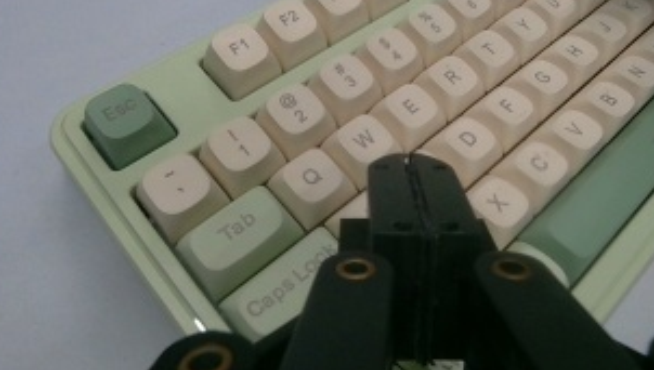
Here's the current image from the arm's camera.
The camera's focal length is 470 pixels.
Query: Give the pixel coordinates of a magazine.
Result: I can't answer that: there isn't a magazine in the photo.
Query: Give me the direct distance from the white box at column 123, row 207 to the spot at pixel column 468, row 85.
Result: This image doesn't seem to have a white box in it.
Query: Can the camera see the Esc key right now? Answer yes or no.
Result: Yes.
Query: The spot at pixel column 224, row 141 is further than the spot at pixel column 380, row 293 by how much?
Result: 0.062 meters.
